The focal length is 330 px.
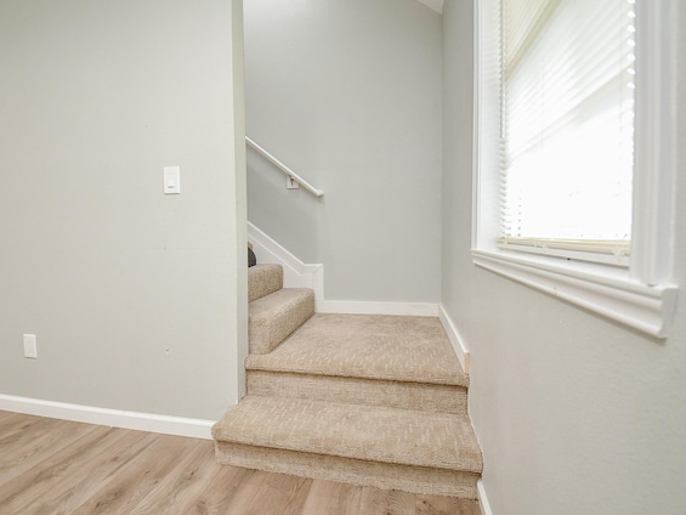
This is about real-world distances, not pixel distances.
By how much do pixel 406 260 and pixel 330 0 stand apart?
6.32ft

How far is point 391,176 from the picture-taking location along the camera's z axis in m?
2.32

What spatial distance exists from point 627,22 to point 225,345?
1522 millimetres

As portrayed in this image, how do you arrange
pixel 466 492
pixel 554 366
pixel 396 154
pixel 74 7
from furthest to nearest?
1. pixel 396 154
2. pixel 74 7
3. pixel 466 492
4. pixel 554 366

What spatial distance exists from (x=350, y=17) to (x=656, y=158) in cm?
251

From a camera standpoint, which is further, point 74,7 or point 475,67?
point 74,7

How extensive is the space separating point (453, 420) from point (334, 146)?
1.86 metres

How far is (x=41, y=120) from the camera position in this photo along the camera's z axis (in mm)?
1546

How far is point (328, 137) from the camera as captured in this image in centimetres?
237

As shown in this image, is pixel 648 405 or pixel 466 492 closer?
pixel 648 405

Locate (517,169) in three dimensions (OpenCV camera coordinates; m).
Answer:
(0.55, -0.28, 1.06)

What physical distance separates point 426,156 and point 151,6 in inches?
68.0

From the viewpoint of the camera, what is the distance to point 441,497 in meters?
1.15

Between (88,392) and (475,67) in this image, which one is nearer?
(475,67)

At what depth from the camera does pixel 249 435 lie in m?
1.25

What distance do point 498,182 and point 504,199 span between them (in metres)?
0.07

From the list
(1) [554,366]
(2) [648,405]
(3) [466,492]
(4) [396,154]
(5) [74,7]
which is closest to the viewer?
(2) [648,405]

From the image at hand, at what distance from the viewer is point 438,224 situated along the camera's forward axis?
2.29 meters

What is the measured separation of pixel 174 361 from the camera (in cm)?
148

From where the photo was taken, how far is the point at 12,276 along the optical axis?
1.62 m

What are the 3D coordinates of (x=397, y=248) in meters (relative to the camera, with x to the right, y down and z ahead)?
(0.38, -0.06, 2.34)

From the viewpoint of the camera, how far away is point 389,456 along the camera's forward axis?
115 centimetres

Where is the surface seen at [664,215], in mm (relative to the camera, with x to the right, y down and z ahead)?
(344, -45, 370)
